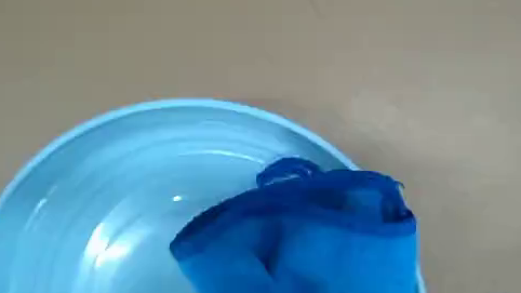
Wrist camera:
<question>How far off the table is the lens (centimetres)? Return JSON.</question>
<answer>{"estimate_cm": 19.9}</answer>
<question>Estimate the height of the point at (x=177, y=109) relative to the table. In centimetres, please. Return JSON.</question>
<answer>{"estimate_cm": 2.4}</answer>
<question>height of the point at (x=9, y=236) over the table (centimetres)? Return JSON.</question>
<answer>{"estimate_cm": 2.2}</answer>
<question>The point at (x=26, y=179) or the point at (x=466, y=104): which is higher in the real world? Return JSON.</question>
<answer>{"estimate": "point at (x=26, y=179)"}</answer>
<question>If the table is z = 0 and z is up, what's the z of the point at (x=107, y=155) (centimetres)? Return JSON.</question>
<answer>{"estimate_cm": 1.6}</answer>
